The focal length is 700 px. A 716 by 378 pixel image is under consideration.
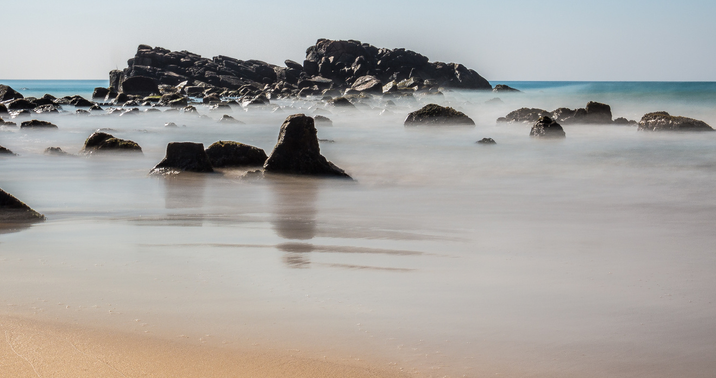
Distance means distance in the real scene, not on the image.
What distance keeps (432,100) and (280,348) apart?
153ft

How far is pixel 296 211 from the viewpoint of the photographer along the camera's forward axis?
6816 mm

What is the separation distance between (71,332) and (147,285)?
30.4 inches

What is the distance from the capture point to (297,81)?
7421 centimetres

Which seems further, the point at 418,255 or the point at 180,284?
the point at 418,255

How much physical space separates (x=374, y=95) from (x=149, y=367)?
178 ft

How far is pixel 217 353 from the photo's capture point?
2852 millimetres

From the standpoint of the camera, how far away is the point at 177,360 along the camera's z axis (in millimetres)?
2781

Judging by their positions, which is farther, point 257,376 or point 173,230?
point 173,230

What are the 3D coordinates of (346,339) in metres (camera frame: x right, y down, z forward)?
(-0.04, 0.64, 3.00)

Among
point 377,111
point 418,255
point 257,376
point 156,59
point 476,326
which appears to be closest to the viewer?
point 257,376

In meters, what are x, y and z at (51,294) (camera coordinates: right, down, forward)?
(-1.54, 0.53, 3.67)

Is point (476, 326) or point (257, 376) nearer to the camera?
point (257, 376)

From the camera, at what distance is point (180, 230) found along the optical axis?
564 cm

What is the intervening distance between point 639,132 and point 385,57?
5614cm

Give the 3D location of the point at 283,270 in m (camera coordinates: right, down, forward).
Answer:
(-0.44, 0.49, 4.25)

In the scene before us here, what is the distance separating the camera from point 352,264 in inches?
174

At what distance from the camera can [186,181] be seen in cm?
908

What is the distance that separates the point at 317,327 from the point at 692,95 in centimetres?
5142

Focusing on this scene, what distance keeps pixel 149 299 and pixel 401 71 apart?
228ft

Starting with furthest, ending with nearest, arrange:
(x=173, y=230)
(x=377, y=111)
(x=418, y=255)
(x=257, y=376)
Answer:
1. (x=377, y=111)
2. (x=173, y=230)
3. (x=418, y=255)
4. (x=257, y=376)

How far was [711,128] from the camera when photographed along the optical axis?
1911cm

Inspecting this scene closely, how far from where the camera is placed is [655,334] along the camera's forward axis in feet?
9.99
